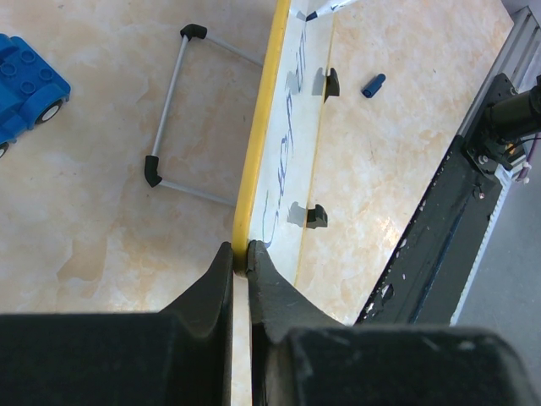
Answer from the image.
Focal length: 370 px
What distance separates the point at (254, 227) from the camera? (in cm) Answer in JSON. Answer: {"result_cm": 15}
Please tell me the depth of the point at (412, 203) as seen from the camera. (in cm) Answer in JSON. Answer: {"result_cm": 47}
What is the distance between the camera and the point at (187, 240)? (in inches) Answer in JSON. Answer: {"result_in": 12}
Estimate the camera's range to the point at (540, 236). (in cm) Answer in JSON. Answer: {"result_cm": 62}
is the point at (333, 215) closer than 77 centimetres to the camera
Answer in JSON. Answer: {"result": true}
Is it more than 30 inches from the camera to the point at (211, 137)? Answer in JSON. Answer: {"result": false}
